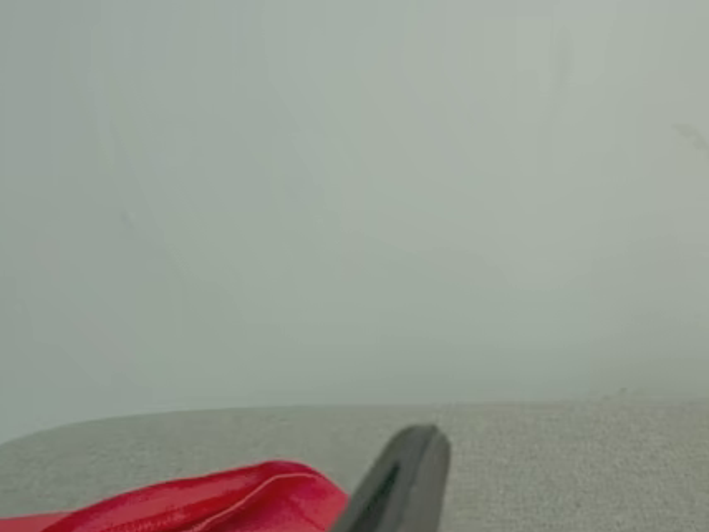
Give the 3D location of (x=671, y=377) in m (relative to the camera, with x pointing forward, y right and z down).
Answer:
(0.649, 0.263, 0.090)

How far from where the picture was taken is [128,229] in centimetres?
68.3

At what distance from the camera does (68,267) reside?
0.703m

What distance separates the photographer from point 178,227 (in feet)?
2.219

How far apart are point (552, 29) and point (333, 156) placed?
18.1 cm

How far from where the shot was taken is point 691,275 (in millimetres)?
615

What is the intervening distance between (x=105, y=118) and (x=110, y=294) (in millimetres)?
135

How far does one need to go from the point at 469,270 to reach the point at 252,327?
0.590 ft

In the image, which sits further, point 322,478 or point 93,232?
point 93,232

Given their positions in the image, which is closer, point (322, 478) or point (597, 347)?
point (322, 478)

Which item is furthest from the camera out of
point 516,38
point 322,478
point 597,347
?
point 597,347

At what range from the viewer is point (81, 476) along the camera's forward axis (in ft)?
1.354

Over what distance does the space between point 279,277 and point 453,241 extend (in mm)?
138

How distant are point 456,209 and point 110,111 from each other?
0.247 metres

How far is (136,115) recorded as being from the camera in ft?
2.134

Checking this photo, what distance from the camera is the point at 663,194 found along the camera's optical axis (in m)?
0.597

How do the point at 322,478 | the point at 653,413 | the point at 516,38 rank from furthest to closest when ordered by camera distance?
the point at 516,38 → the point at 653,413 → the point at 322,478

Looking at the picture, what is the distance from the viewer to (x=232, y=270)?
680mm

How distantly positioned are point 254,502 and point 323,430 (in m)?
0.093

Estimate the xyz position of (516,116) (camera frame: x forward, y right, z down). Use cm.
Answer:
(60.0, 11.6, -10.8)

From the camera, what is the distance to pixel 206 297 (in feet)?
2.273

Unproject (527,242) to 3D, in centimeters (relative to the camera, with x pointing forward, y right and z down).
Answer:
(63.0, 13.1, -2.0)
